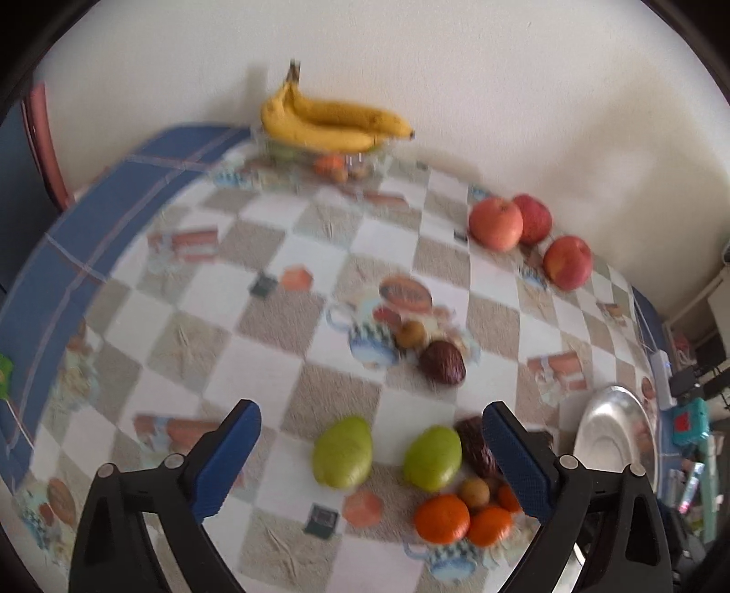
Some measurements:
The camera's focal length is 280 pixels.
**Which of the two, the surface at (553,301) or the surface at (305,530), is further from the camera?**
surface at (553,301)

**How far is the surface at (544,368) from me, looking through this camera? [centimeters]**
25.3

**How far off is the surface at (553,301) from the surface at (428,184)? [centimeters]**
24.4

